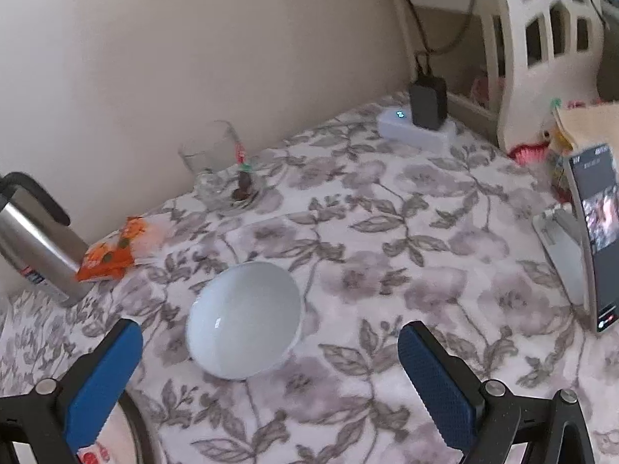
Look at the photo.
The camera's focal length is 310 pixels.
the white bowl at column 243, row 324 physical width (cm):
11.6
